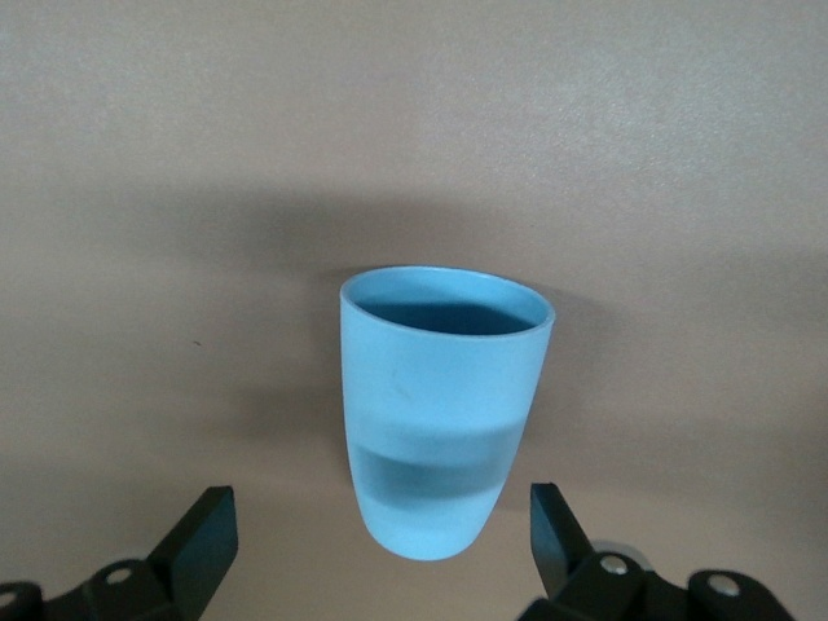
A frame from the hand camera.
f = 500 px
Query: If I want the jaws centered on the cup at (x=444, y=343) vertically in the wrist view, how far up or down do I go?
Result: 49mm up
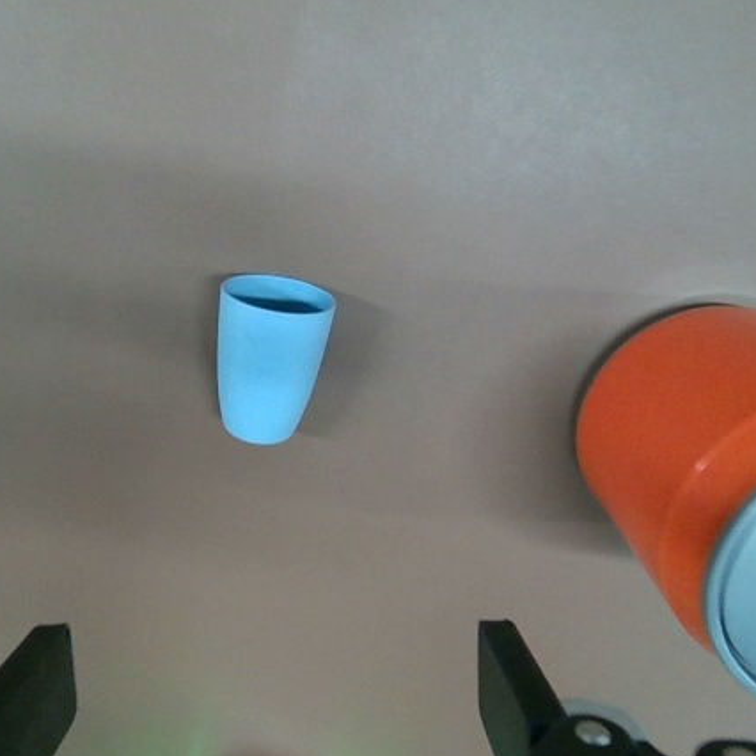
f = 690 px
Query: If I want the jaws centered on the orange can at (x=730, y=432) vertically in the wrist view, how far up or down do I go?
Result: 13mm up
